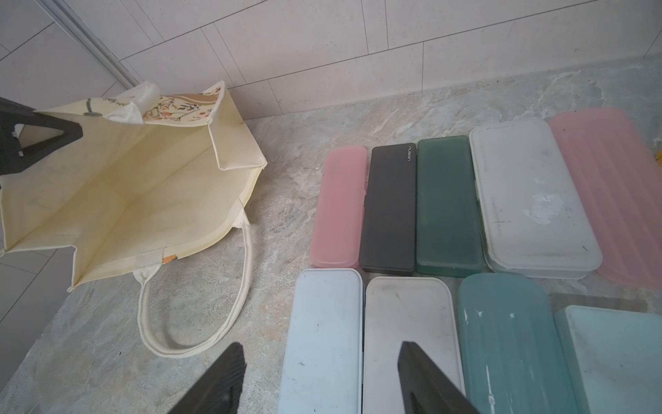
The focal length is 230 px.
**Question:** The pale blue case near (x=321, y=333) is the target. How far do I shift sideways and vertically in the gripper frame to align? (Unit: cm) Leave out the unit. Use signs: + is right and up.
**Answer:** -0.1, -14.5

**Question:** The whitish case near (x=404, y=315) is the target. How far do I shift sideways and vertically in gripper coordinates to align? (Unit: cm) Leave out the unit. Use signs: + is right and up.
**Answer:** +8.8, -11.2

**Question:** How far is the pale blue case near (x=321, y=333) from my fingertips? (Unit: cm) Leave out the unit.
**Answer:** 19.0

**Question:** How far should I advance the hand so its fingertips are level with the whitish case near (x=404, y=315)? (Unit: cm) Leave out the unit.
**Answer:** 11.8

